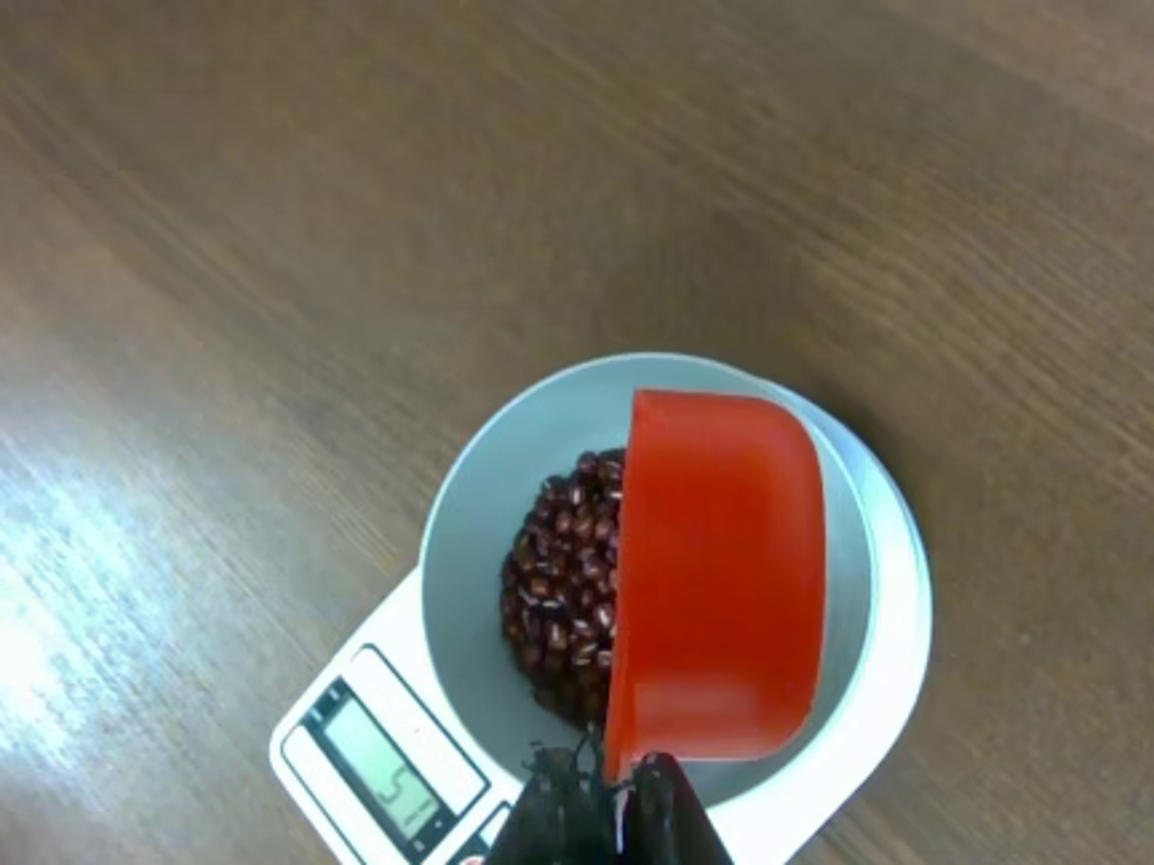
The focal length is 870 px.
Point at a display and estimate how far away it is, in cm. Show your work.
Location: (367, 748)
Edges: (339, 714), (424, 824)
Size in the image = sqrt((424 - 339)^2 + (824 - 714)^2) = 139 px
Actual size: about 4.9 cm
Distance from the camera = focal length * actual size / size in the image = 870 * 4.9 / 139 = 30.7 cm
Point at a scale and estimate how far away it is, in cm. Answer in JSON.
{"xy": [402, 791], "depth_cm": 29.4}
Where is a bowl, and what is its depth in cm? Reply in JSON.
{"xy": [562, 417], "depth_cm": 25.2}
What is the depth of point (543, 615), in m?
0.258
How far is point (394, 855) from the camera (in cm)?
29.2
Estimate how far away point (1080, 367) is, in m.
0.290
